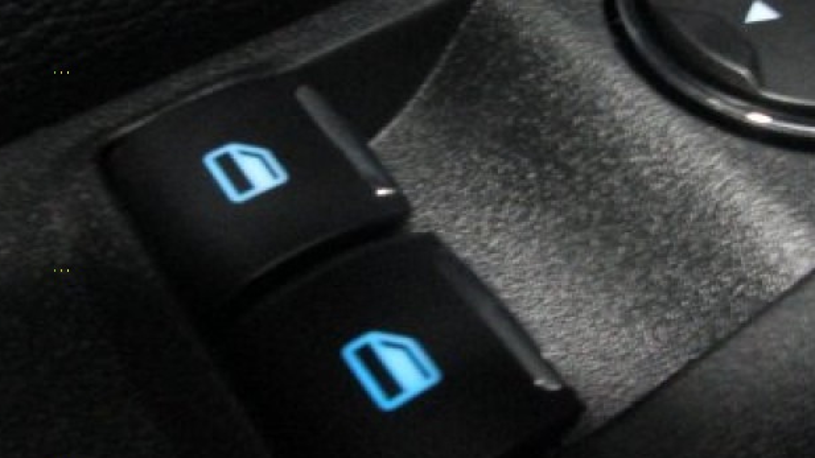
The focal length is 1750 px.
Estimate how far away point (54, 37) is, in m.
0.160
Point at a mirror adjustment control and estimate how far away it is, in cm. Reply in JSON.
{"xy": [801, 20], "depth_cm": 17.5}
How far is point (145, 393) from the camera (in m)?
0.148
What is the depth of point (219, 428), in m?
0.145
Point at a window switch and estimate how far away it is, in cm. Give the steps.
Position in the image: (394, 392)
Edges: (239, 322), (539, 452)
Span in the image = sqrt((539 - 239)^2 + (452 - 322)^2) = 327 px
Actual span: about 2.7 cm
Depth = focal length * actual span / span in the image = 1750 * 2.7 / 327 = 14.4 cm
